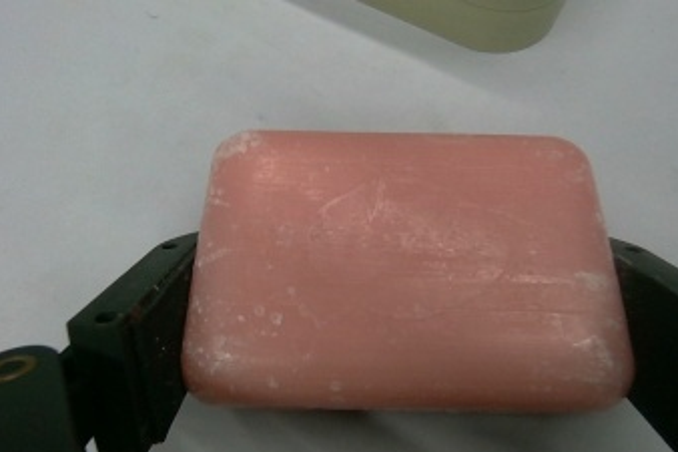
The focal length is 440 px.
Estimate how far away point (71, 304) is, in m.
0.102
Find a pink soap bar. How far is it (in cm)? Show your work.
Position in the image: (406, 286)
Edges: (195, 267), (614, 275)
Size in the image = √((614 − 195)² + (275 − 267)²) = 419 px
Actual size ≈ 7.1 cm
Distance from the camera = focal length × actual size / size in the image = 440 × 7.1 / 419 = 7.5 cm
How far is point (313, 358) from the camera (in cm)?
6.6
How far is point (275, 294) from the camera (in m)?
0.070
